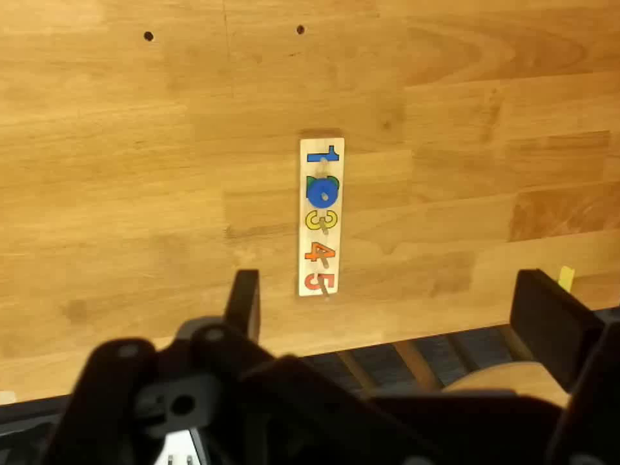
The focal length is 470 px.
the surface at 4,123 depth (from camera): 50.1 centimetres.
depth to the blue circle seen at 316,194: 59.7 centimetres.
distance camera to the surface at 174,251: 59.0 centimetres.
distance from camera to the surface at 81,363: 63.2 centimetres.
